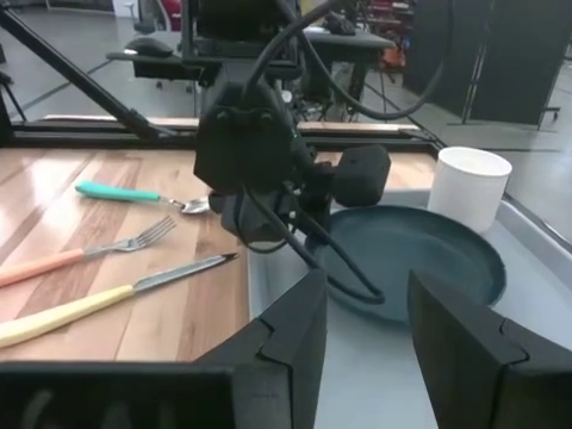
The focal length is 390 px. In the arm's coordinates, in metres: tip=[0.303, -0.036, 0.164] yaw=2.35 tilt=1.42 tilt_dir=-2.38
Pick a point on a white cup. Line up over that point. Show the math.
White cup: pixel (473, 172)
Spot straight below the gripper: below the image
Gap right in the image ≈ 0.161 m
Gap up in the image ≈ 0.324 m
Image right, in the arm's axes = (cos(yaw), sin(yaw)) = (cos(2.35), sin(2.35)) = (-0.703, 0.711)
Image up, in the arm's axes = (-sin(yaw), cos(yaw)) = (-0.711, -0.703)
Move = gap right · image right + gap up · image up = 0.161 · (-0.703, 0.711) + 0.324 · (-0.711, -0.703) = (-0.344, -0.113) m
Target = tip + move = (0.303, -0.036) + (-0.344, -0.113) = (-0.041, -0.149) m
Distance to move = √((-0.344)² + (-0.113)²) = 0.362 m
Lined up to begin with (within 0.02 m)? 0.362 ≥ 0.02, so no
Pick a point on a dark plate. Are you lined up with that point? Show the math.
Dark plate: pixel (398, 240)
Spot straight below the gripper: below the image
Gap right in the image ≈ 0.085 m
Gap up in the image ≈ 0.283 m
Image right, in the arm's axes = (cos(yaw), sin(yaw)) = (cos(2.35), sin(2.35)) = (-0.703, 0.711)
Image up, in the arm's axes = (-sin(yaw), cos(yaw)) = (-0.711, -0.703)
Move = gap right · image right + gap up · image up = 0.085 · (-0.703, 0.711) + 0.283 · (-0.711, -0.703) = (-0.261, -0.139) m
Target = tip + move = (0.303, -0.036) + (-0.261, -0.139) = (0.042, -0.175) m
Distance to move = √((-0.261)² + (-0.139)²) = 0.296 m
Lined up (within 0.02 m)? 0.296 ≥ 0.02, so no
